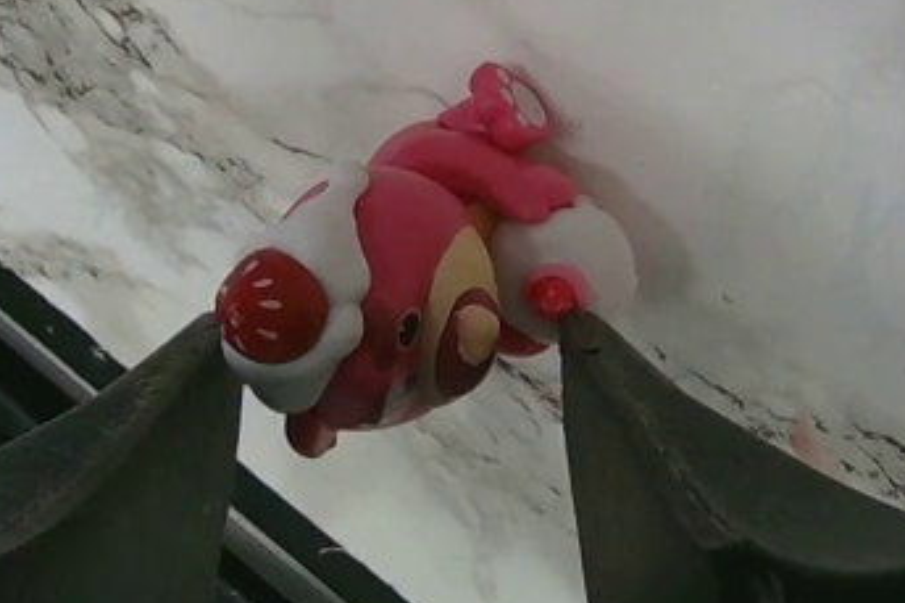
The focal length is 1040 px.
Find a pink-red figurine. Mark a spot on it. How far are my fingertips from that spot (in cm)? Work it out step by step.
Where the fingertips would meet: at (398, 337), depth ≈ 14.9 cm
Pink-red figurine: at (438, 259), depth ≈ 13.2 cm
Ahead = object depth − fingertip depth = 13.2 − 14.9 = -1.7 cm
Right of the fingertips ≈ 0.6 cm
Down from the fingertips ≈ -1.2 cm
Distance = √(ahead² + right² + down²) = √((-1.7)² + 0.6² + (-1.2)²) = 2.2 cm
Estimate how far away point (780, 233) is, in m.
0.15
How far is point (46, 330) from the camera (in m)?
0.24
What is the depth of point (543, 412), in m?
0.19
